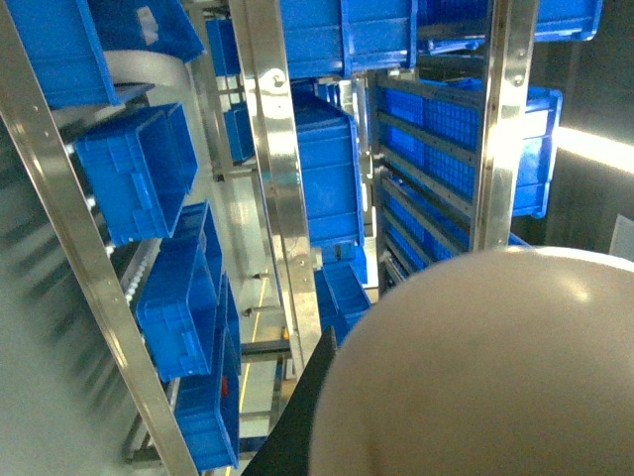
Prompt: Tell me how far into the scene pixel 444,307 sits, measured from the camera.
Response: 0.072 m.

Prompt: So how far is pixel 12,76 from pixel 460,309?
Response: 1.089 m.

Prompt: From the camera's point of view, which is nearer: pixel 184,319 or pixel 509,95?
Response: Pixel 509,95.

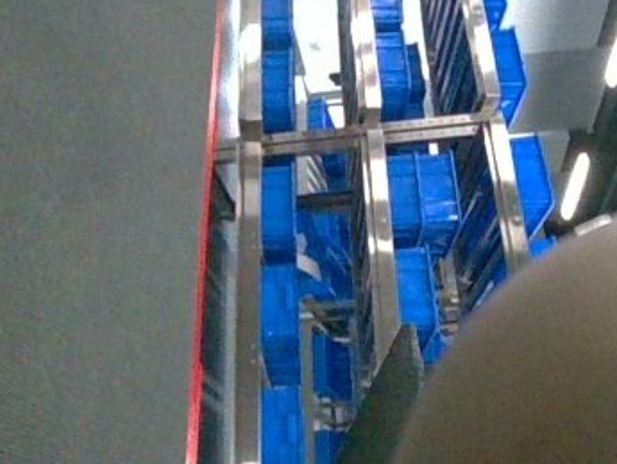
Prompt: Tell me how far into the scene pixel 93,228 sits, measured from the camera.
Response: 0.493 m.

Prompt: So how far is pixel 186,210 from pixel 93,228?
Response: 0.220 m.

Prompt: From the camera's point of view, which is nearer: pixel 181,133 or pixel 507,341?
Response: Pixel 507,341.

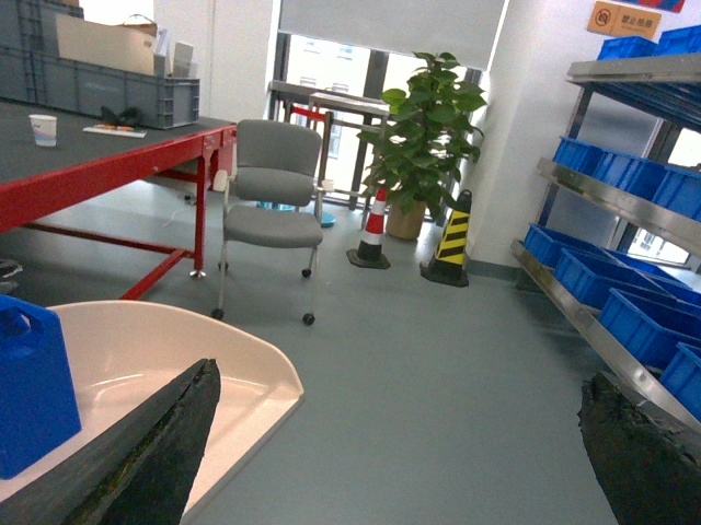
Prompt: Tell me how far into the scene pixel 255,452 sits, measured from the camera.
Response: 0.280 m.

Prompt: So how far is pixel 255,452 from pixel 671,191?
Response: 2.005 m.

Prompt: From the camera's point of view, which is nearer: pixel 601,305 or pixel 619,430?
Response: Pixel 619,430.

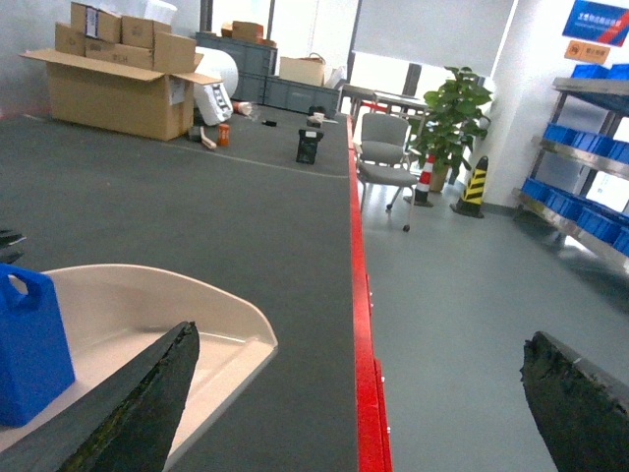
Prompt: Tell me how far into the scene pixel 586,450 sits, measured from the camera.
Response: 0.077 m.

Prompt: So how far is pixel 221,244 from pixel 586,450?
Response: 0.816 m.

Prompt: From the camera's point of view, which is nearer: pixel 315,219 or pixel 300,148?
Response: Pixel 315,219.

